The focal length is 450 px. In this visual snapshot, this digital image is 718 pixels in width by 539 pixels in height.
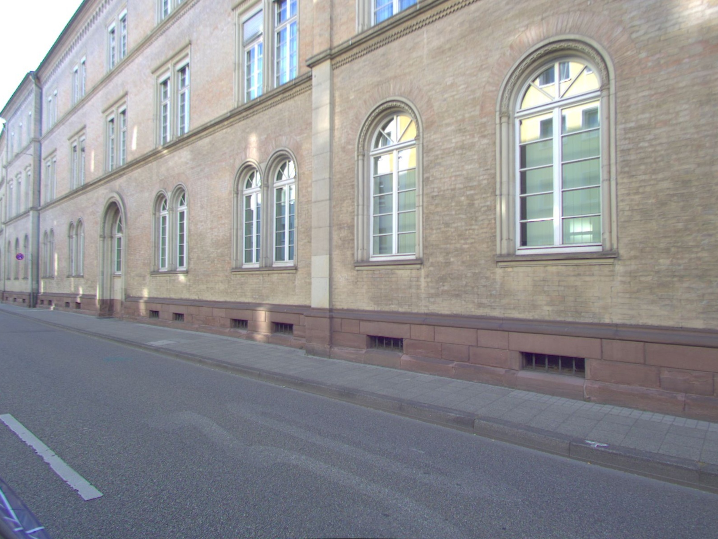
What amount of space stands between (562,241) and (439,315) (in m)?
2.11

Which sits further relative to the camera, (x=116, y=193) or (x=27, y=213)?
(x=27, y=213)

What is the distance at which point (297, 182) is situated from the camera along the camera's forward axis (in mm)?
10137

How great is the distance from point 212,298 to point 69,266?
1499 centimetres

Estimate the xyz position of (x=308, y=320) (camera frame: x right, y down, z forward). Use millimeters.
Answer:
(-1022, 994, 9028)

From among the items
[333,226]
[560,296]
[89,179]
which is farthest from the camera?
[89,179]

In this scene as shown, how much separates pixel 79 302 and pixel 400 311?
19375mm

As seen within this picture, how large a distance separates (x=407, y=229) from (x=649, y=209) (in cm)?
412

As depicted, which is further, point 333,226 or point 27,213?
point 27,213

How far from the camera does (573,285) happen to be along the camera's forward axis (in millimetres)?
5813

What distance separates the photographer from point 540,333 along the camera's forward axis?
5982 mm

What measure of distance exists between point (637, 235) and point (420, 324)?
327cm

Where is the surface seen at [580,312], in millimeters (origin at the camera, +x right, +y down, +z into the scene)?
(2820, 533, 5741)

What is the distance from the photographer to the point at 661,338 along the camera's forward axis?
5.07 meters

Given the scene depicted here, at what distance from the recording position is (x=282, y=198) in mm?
11455

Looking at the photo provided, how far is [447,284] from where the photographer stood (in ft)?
23.1

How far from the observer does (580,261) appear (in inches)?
226

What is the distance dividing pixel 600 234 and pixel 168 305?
12718 millimetres

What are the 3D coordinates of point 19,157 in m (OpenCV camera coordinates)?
(-23.21, -7.41, 30.32)

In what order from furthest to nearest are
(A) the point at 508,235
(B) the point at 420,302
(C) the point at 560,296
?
(B) the point at 420,302, (A) the point at 508,235, (C) the point at 560,296

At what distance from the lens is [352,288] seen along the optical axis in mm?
8476

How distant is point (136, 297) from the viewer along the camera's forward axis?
1651cm

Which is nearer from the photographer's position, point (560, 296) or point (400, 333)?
point (560, 296)
